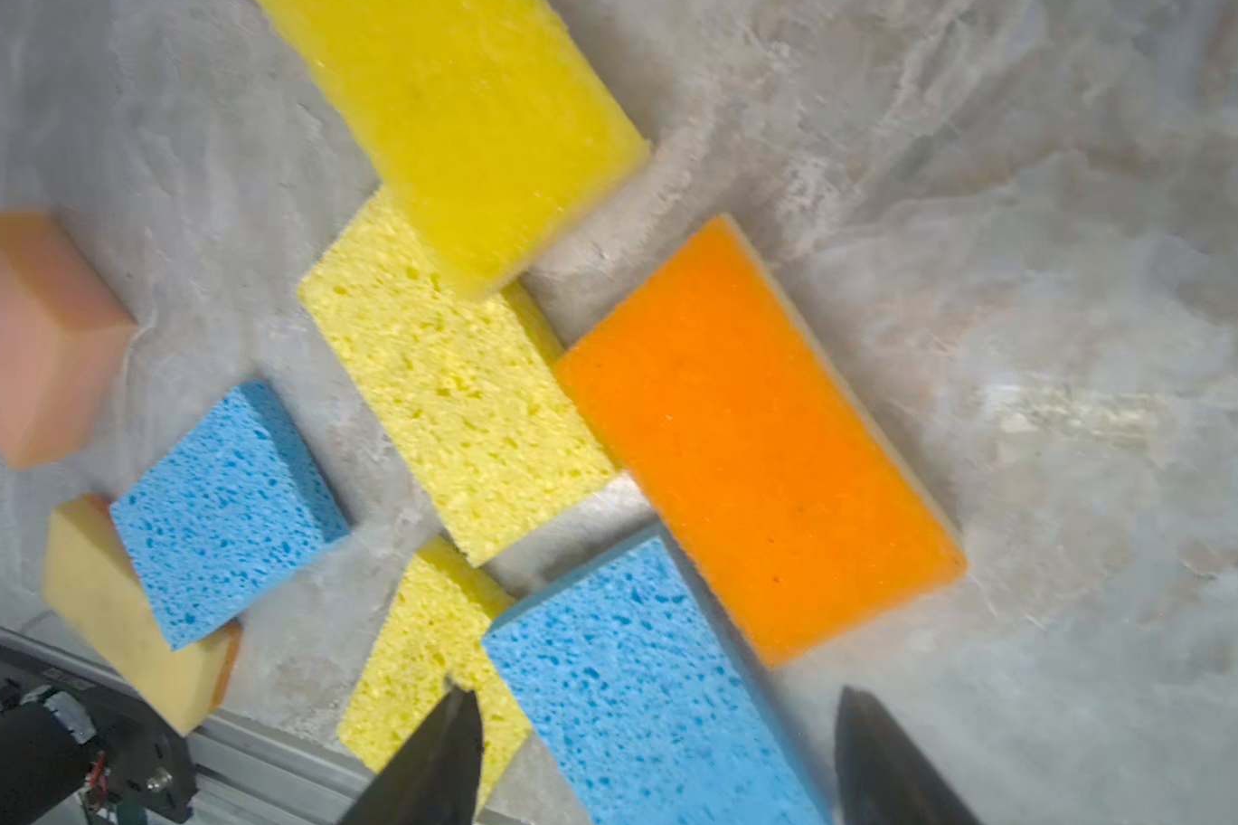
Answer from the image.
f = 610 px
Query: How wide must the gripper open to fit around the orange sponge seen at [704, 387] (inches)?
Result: 2.7 in.
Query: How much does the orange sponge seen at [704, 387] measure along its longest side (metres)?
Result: 0.113 m.
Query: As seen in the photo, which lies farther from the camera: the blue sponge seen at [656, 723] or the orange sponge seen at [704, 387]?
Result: The blue sponge.
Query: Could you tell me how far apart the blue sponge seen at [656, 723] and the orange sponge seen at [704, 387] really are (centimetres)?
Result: 11.5 cm.
